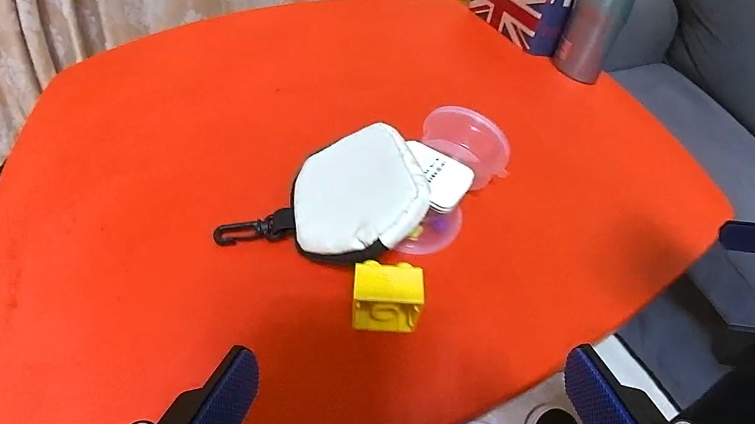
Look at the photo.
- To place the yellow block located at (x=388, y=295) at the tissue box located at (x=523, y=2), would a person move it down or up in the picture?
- Up.
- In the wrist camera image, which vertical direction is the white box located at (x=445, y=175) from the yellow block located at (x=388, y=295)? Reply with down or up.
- Up.
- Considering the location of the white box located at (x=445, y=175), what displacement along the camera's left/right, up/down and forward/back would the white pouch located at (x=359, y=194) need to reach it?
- Right by 47 millimetres, up by 15 millimetres, forward by 26 millimetres.
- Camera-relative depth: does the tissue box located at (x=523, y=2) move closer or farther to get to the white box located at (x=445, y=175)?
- Closer.
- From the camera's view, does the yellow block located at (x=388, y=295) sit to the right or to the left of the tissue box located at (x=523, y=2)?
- Left.
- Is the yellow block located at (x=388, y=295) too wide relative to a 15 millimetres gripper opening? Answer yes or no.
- Yes.
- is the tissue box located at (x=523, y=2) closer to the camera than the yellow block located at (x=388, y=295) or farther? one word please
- Farther.
